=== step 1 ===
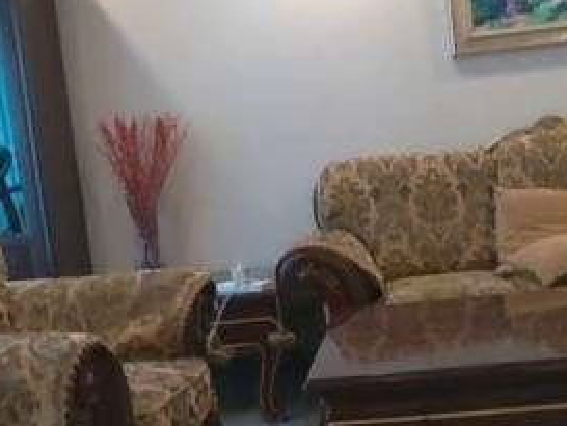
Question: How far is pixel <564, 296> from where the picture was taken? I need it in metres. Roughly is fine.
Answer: 2.2 metres

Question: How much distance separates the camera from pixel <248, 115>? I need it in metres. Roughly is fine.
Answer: 3.8 metres

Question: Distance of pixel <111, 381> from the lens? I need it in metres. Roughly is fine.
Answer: 1.6 metres

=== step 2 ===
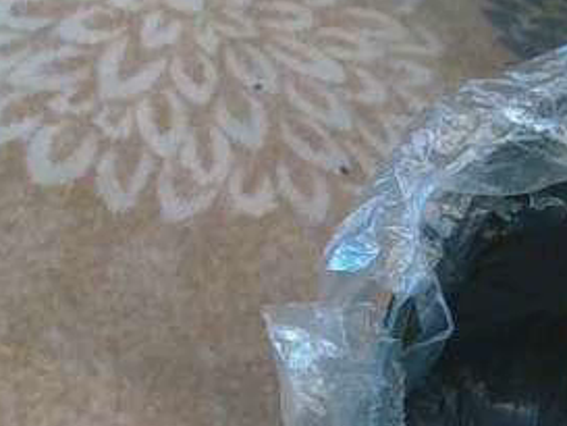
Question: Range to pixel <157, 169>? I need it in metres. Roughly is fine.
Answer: 0.6 metres

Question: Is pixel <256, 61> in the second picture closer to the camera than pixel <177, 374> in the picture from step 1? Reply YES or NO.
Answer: YES

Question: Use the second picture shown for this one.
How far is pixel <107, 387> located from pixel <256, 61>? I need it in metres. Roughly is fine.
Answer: 0.3 metres

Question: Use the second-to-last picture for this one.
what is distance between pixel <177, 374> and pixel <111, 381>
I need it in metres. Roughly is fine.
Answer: 0.4 metres

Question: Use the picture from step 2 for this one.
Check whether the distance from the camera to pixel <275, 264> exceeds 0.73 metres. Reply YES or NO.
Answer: NO

